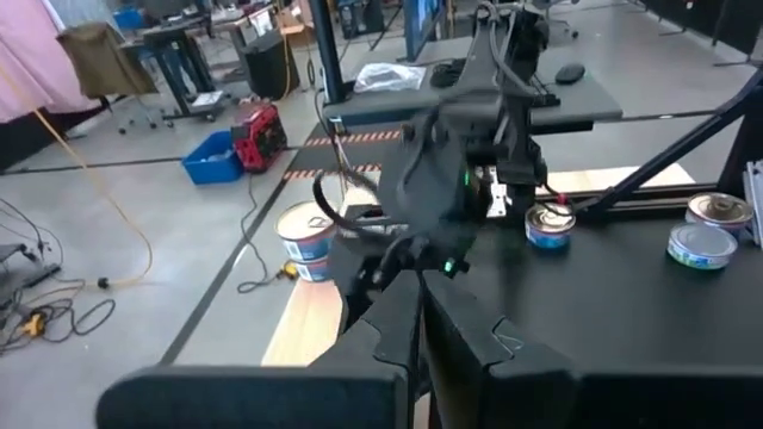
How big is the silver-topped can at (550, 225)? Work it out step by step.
True size ≈ 7.9 cm
Edges: (526, 225), (572, 225)
Size in pixels = 572 - 526 = 46 px
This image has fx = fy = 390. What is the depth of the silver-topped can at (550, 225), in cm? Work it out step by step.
Distance = focal length × true size / size in pixels = 390 × 7.9 / 46 = 67.0 cm
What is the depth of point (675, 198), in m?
0.743
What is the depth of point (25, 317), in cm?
215.5
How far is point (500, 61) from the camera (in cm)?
38.0
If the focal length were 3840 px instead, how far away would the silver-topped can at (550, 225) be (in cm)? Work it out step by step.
Distance = focal length × true size / size in pixels = 3840 × 7.9 / 46 = 659.5 cm
